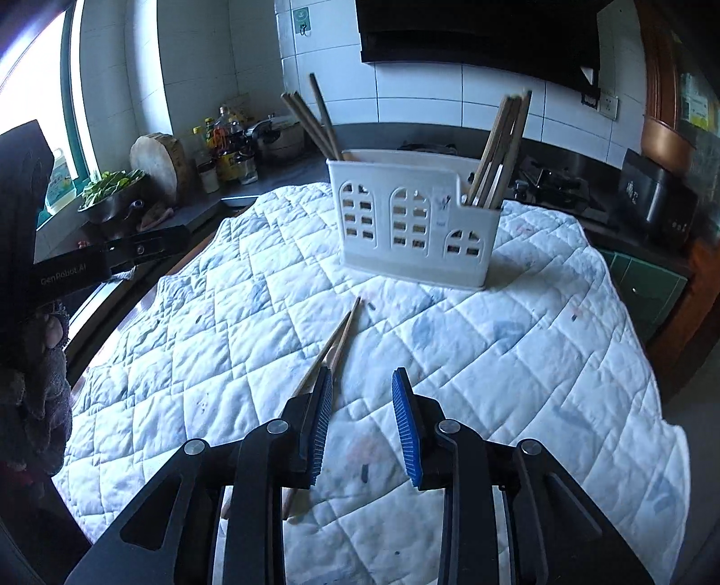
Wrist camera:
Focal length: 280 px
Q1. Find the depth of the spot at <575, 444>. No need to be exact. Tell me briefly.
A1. 16 cm, roughly.

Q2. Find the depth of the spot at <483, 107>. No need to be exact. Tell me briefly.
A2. 76 cm, roughly.

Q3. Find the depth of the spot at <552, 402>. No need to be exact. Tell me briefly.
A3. 20 cm, roughly.

